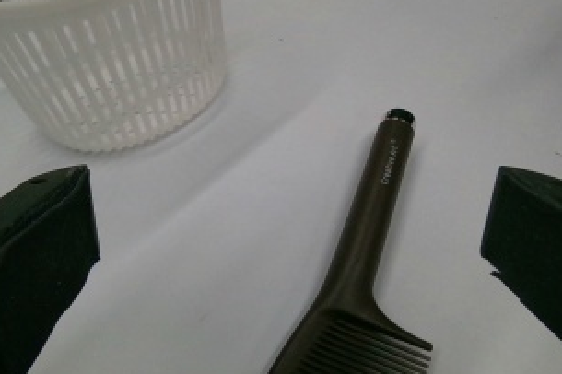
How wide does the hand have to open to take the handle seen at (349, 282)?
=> about 0.017 metres
